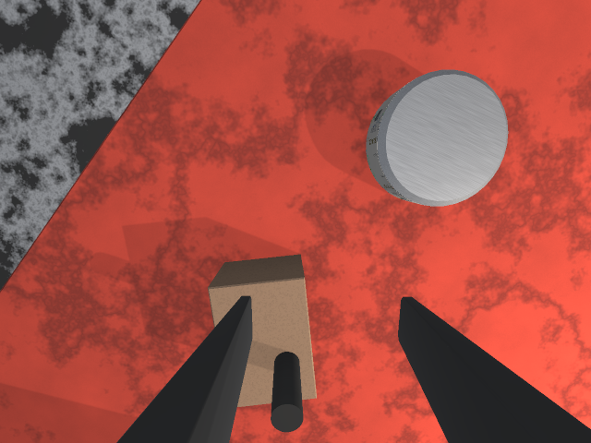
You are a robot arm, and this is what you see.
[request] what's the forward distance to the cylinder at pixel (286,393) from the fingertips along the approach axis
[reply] About 3.3 centimeters.
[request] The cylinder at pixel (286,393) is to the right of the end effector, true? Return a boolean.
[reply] False
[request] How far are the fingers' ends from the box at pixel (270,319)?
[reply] About 8.5 centimeters.
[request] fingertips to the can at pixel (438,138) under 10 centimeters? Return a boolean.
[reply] False
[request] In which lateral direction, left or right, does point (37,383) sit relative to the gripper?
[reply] Left.
